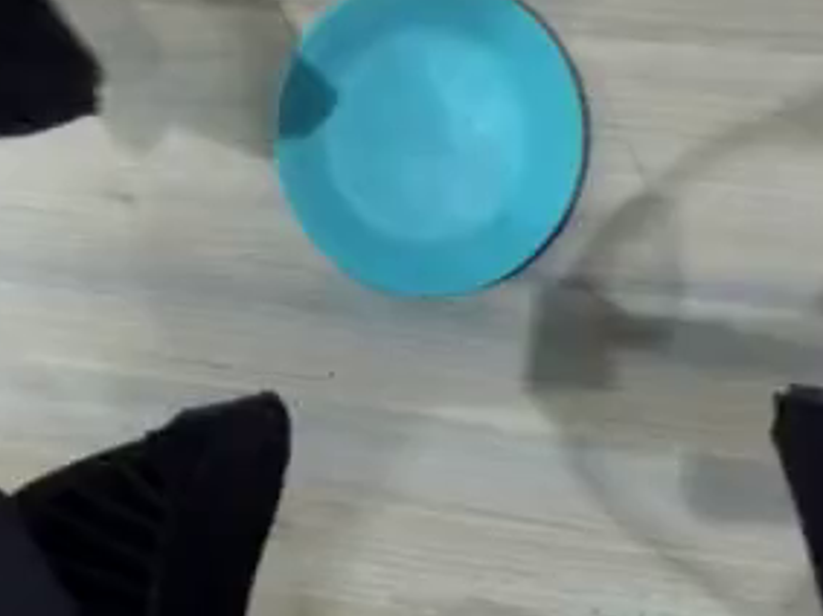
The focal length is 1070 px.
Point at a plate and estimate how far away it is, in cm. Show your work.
Pixel: (431, 132)
Endpoints: (274, 133), (588, 133)
Size in the image = 588 - 274 = 314 px
True size: about 11.7 cm
Depth = focal length * true size / size in the image = 1070 * 11.7 / 314 = 39.9 cm
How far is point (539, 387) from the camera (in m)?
0.40
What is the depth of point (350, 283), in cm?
40.6
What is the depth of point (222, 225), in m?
0.41
